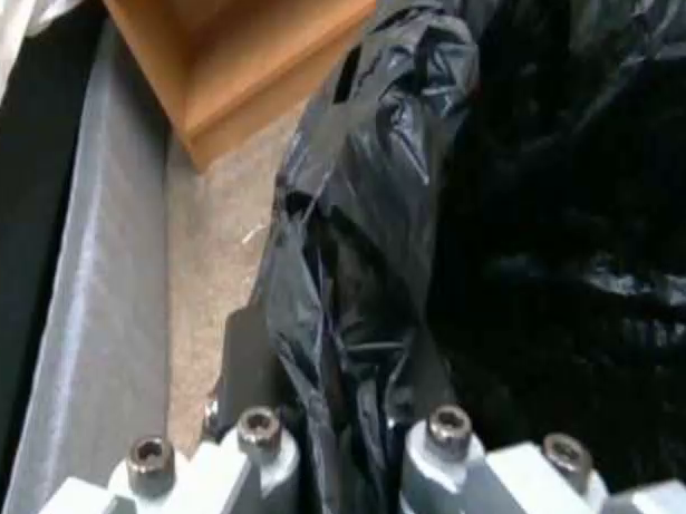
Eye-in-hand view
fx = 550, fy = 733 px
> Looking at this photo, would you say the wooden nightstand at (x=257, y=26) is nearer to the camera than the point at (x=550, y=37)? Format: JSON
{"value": false}
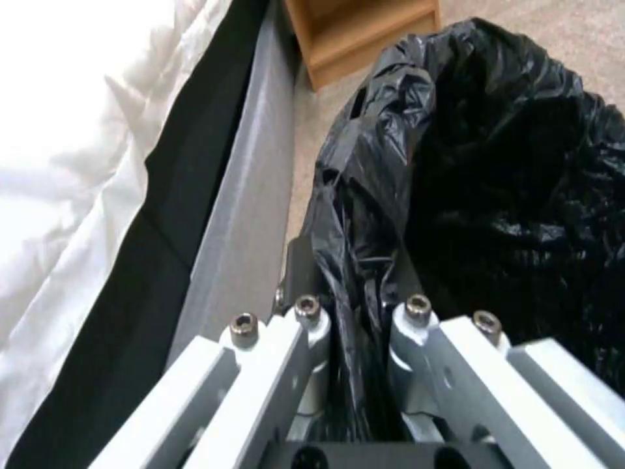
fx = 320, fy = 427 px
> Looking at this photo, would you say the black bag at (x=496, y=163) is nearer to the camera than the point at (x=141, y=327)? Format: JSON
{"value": true}
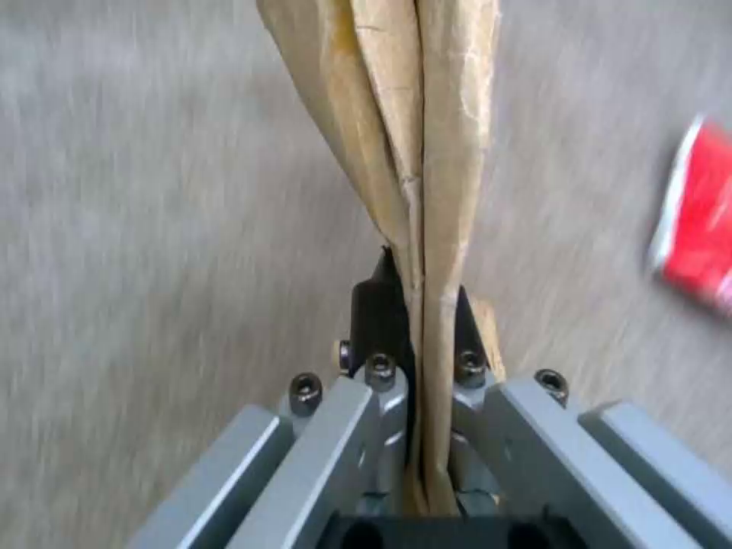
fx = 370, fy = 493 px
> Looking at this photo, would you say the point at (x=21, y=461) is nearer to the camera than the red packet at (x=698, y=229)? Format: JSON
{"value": true}
